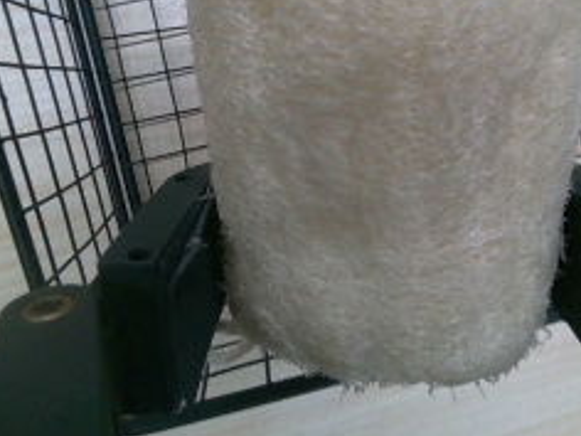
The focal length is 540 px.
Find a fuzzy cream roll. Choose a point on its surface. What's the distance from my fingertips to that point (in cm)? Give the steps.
Where the fingertips would meet: at (380, 200), depth ≈ 11.4 cm
Fuzzy cream roll: at (390, 114), depth ≈ 5.6 cm
Ahead = object depth − fingertip depth = 5.6 − 11.4 = -5.8 cm
Right of the fingertips ≈ -0.4 cm
Down from the fingertips ≈ -1.3 cm
Distance = √(ahead² + right² + down²) = √((-5.8)² + (-0.4)² + (-1.3)²) = 6.0 cm
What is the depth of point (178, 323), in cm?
7.1
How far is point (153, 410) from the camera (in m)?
0.072
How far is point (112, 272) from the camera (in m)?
0.068
